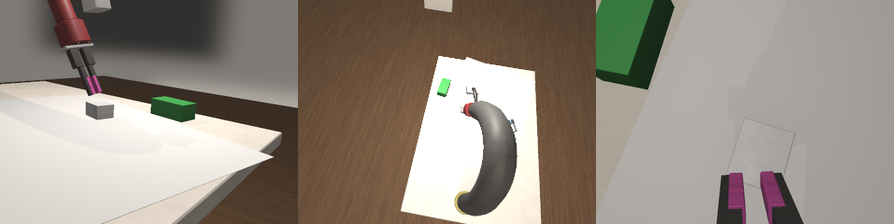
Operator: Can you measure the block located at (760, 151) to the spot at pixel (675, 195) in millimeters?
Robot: 90 millimeters
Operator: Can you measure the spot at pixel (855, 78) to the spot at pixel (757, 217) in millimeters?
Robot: 154 millimeters
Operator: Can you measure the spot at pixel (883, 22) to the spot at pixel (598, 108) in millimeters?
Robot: 296 millimeters
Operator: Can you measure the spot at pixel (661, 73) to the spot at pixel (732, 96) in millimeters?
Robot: 78 millimeters
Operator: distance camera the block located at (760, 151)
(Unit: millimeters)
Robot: 189 millimeters
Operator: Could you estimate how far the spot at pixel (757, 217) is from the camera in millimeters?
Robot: 207 millimeters
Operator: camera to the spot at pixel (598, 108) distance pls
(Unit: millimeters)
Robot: 239 millimeters
